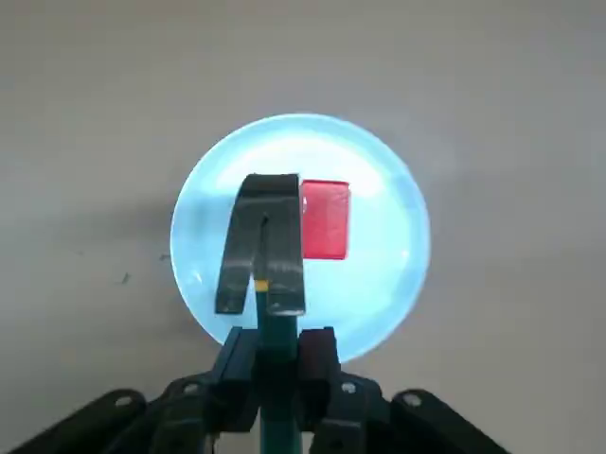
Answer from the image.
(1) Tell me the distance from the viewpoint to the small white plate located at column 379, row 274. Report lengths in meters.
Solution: Close to 0.29 m.
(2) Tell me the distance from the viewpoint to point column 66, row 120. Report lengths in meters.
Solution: Close to 0.27 m.
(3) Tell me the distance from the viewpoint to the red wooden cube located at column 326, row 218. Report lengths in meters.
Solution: Close to 0.24 m.
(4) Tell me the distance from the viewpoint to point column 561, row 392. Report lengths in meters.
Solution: Close to 0.31 m.
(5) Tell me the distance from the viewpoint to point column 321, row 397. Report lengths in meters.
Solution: Close to 0.11 m.
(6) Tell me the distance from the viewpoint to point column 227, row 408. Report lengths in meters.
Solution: Close to 0.11 m.
